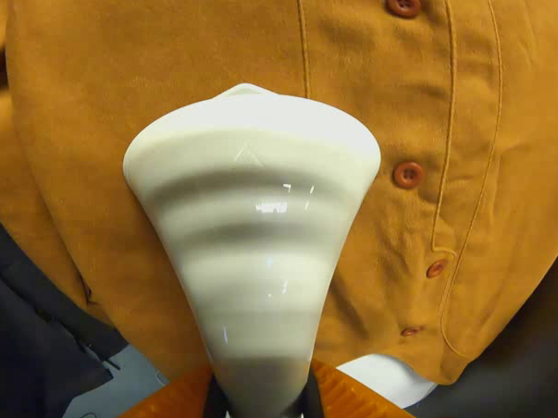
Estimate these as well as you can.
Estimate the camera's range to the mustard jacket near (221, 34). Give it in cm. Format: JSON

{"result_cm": 9.7}

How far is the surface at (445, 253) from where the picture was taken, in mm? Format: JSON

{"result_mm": 171}

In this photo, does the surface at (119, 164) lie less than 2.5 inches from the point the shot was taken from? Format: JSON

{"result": false}

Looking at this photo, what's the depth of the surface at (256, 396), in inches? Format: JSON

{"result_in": 3.9}

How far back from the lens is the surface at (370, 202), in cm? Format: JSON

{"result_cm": 15.0}

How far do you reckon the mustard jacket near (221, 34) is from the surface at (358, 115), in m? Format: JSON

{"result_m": 0.069}

